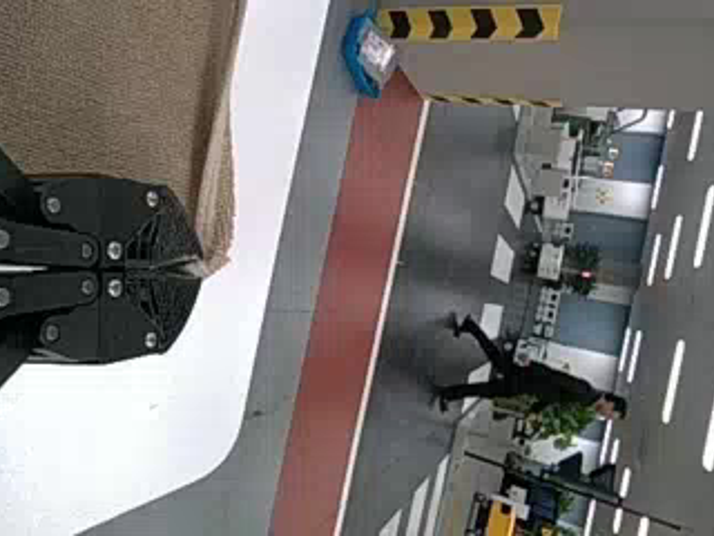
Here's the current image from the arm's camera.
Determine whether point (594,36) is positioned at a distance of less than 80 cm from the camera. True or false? false
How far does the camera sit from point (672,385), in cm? 729.6 cm
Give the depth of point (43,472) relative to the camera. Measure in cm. 26.5 cm
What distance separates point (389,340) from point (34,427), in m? 3.095 m
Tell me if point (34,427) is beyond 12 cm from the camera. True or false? true
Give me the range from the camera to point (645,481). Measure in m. 7.719 m
